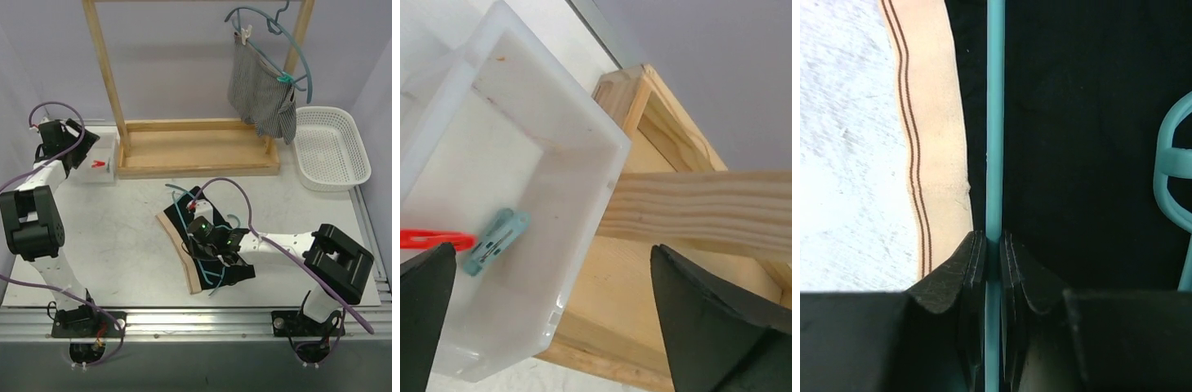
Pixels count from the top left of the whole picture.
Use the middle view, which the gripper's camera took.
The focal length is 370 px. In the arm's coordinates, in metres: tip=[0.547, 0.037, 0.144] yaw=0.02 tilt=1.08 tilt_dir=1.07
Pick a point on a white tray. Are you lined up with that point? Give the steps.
White tray: pixel (551, 110)
Where the gripper would land if it went straight down: (438, 233)
Gap right in the picture ≈ 0.051 m
Gap up in the picture ≈ 0.077 m
Picture right, in the arm's axes = (cos(yaw), sin(yaw)) = (cos(0.02), sin(0.02)) = (1.000, 0.020)
Picture up, in the arm's axes = (-sin(yaw), cos(yaw)) = (-0.020, 1.000)
Move = gap right × picture right + gap up × picture up = 0.051 × (1.000, 0.020) + 0.077 × (-0.020, 1.000) = (0.049, 0.078) m
New position = tip + move = (0.547, 0.037) + (0.049, 0.078) = (0.596, 0.115) m
Distance to move = √(0.049² + 0.078²) = 0.092 m
Lined up (within 0.02 m)? 0.092 ≥ 0.02, so no
